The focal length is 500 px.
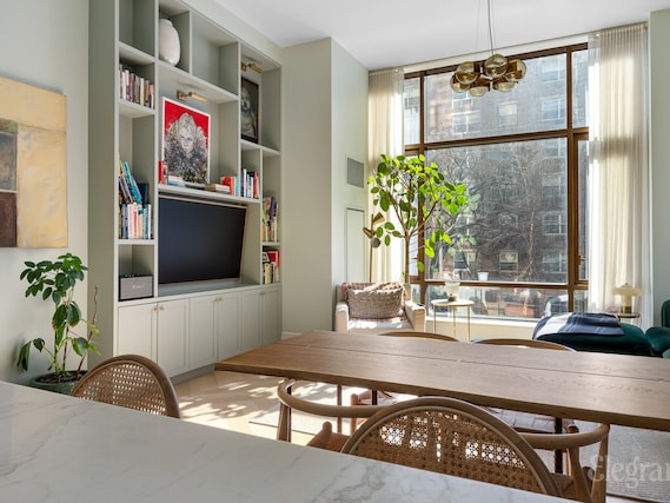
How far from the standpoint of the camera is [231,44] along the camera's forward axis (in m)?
4.97

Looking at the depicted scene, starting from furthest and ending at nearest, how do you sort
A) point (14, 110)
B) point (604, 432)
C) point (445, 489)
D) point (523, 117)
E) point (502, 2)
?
point (523, 117), point (502, 2), point (14, 110), point (604, 432), point (445, 489)

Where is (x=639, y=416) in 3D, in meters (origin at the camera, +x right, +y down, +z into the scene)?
(0.80, 0.43, 1.32)

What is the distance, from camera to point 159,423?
0.77m

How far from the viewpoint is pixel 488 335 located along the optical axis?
574 cm

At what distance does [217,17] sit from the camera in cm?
459

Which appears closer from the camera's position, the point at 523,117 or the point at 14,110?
the point at 14,110

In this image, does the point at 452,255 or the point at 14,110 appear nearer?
the point at 14,110

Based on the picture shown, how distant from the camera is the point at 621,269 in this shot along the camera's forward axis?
5.07 meters

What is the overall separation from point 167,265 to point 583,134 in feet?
14.8

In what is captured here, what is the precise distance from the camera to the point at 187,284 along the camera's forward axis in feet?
14.9

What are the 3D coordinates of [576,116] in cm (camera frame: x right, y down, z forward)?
(263, -148, 547)

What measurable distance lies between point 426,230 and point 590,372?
14.3 ft

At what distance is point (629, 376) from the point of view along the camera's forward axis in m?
1.73

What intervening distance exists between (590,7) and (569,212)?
6.63 feet

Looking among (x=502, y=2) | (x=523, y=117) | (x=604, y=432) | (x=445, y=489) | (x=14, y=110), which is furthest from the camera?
(x=523, y=117)

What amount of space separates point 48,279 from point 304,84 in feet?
11.2

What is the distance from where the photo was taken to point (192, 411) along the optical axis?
344 cm

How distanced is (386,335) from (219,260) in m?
2.70

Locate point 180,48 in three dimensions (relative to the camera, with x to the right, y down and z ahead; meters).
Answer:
(-1.35, -1.77, 4.35)

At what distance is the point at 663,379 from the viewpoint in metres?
1.68

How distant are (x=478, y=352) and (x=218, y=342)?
3011 millimetres

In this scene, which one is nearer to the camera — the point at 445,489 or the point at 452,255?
the point at 445,489
